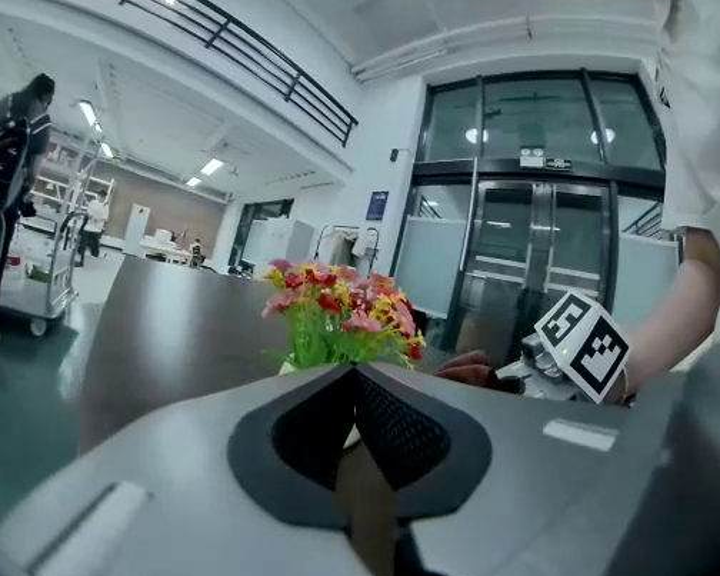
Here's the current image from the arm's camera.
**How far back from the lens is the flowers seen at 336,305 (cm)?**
21.9 cm

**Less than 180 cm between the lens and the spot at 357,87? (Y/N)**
N

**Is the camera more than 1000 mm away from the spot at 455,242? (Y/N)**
Y

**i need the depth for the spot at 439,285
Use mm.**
2768 mm

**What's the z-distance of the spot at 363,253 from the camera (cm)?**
283.7 cm

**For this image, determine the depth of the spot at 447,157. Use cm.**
283.9 cm

